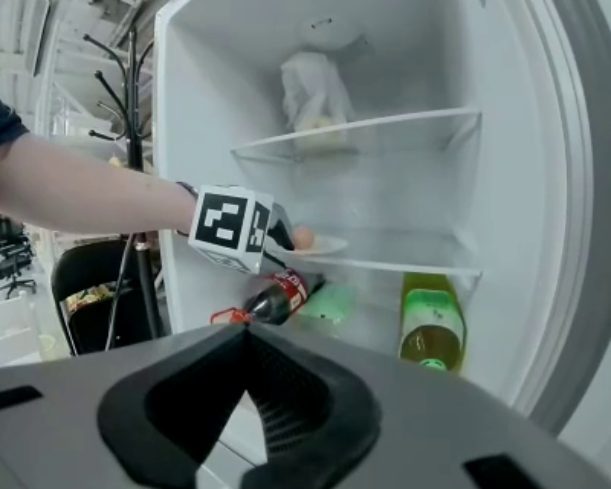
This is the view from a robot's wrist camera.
(1) Work out which of the surface at x=174, y=324 and the red label at x=295, y=288 is closer to the camera.
Solution: surface at x=174, y=324
(2) What's the distance from my viewpoint to the surface at x=144, y=255, in centimeters?
Solution: 69.7
(3) Depth of the surface at x=368, y=58 from the viewer, in centimeters?
Solution: 43.7
(4) Give me the depth of the surface at x=257, y=43. Report lengths in centimeters.
Solution: 35.1
(5) Can you estimate how far the surface at x=174, y=324 is from the red label at x=295, y=288, in centimeters?
Solution: 25.4
